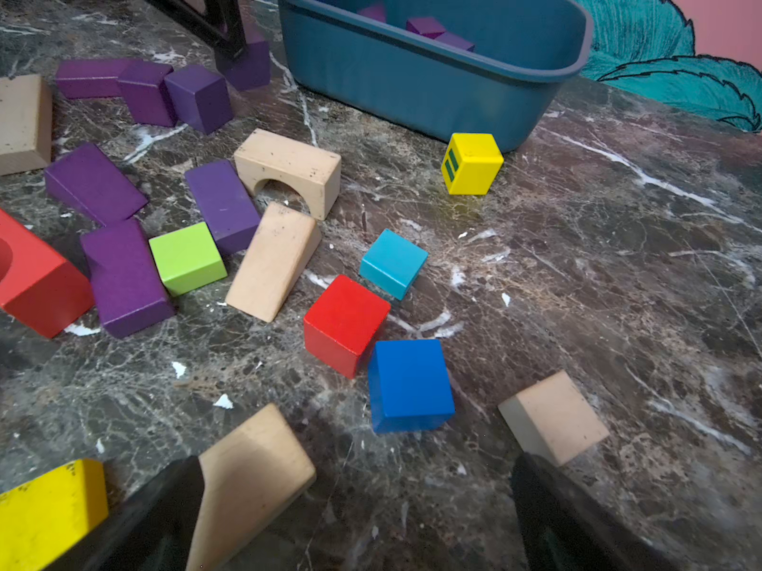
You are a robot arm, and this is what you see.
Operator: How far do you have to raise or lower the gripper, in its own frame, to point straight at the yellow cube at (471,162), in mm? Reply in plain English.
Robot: In the tool frame, the vertical correction needed to align with the yellow cube at (471,162) is 65 millimetres up.
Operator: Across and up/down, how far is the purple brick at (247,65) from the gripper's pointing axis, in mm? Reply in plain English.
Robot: The in-plane displacement from the gripper axis to the purple brick at (247,65) amounts to 80 millimetres left and 123 millimetres up.
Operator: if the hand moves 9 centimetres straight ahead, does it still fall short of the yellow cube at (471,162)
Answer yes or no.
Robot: Yes.
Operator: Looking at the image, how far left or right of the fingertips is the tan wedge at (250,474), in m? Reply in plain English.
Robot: To be in line with the tan wedge at (250,474), the fingertips should slide 0.036 metres left.
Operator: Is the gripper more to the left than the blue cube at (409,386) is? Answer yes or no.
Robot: Yes.
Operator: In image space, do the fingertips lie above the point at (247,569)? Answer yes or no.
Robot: Yes.
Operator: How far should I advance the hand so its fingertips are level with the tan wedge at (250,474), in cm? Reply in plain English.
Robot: Counting only the direction the gripper points, the tan wedge at (250,474) is ahead of the jaw tips by 1.0 centimetres.
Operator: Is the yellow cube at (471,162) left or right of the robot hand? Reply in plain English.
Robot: In the photo, the yellow cube at (471,162) is found to the right of the gripper.
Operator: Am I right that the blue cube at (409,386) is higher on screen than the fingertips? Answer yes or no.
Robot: Yes.
